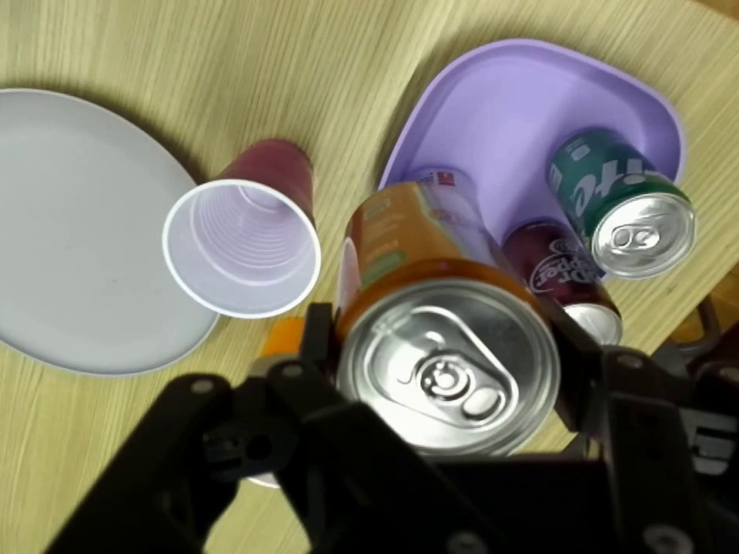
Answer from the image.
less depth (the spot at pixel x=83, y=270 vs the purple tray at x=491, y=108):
the purple tray at x=491, y=108
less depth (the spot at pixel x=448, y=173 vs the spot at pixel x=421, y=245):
the spot at pixel x=421, y=245
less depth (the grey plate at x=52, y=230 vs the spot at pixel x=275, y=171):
the spot at pixel x=275, y=171
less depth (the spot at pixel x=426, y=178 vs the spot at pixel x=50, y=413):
the spot at pixel x=426, y=178
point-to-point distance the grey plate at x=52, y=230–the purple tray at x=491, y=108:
0.358m
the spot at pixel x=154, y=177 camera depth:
0.417m
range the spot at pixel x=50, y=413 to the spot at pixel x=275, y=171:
0.428m
